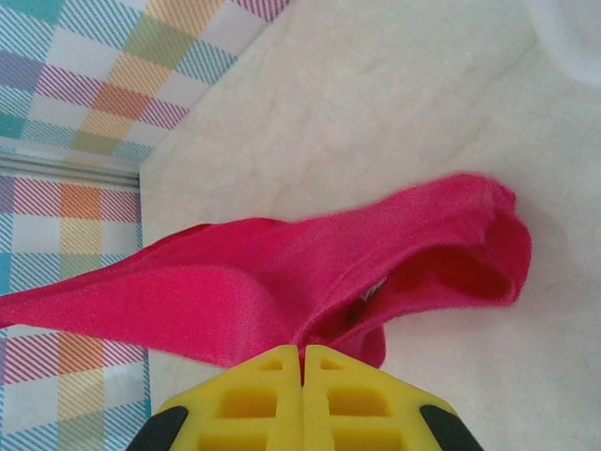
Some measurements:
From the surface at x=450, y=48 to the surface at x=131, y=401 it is 0.915 m.
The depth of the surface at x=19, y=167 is 0.811 m.
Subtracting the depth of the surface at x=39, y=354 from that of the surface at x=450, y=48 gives -0.393 m.
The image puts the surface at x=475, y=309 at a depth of 0.322 m.
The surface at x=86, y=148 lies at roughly 0.832 m from the camera.
